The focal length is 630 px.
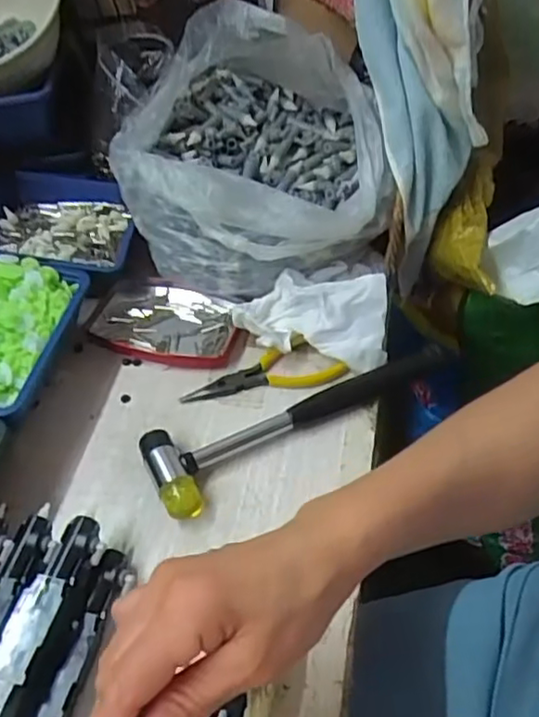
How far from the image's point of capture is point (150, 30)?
59.2cm

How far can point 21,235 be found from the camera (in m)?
0.572

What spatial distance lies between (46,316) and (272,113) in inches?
10.88

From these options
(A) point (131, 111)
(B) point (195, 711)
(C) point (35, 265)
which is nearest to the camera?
(B) point (195, 711)

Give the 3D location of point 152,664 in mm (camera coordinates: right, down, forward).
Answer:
(-41, 108, 223)

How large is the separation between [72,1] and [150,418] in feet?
1.620

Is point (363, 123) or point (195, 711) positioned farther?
point (363, 123)

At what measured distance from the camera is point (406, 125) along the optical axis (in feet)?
1.586

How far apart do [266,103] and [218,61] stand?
0.199 feet

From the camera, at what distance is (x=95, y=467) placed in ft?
1.436

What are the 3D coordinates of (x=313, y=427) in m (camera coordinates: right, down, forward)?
(0.031, 0.049, 0.443)

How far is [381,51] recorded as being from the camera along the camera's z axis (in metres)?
0.461

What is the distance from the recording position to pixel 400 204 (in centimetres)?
49.4

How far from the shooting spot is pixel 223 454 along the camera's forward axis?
0.428m

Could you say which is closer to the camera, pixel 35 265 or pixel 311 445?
pixel 311 445

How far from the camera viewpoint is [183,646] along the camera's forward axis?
22.4cm

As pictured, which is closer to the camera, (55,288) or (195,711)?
(195,711)

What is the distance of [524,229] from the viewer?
1.593 feet

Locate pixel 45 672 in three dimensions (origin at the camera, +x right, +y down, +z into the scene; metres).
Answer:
(-0.116, 0.163, 0.327)

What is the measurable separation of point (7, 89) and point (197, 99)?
0.159 meters

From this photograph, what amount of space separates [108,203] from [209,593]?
0.450 metres

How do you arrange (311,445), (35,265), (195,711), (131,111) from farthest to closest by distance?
(131,111) > (35,265) > (311,445) > (195,711)

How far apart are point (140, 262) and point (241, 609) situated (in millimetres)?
379
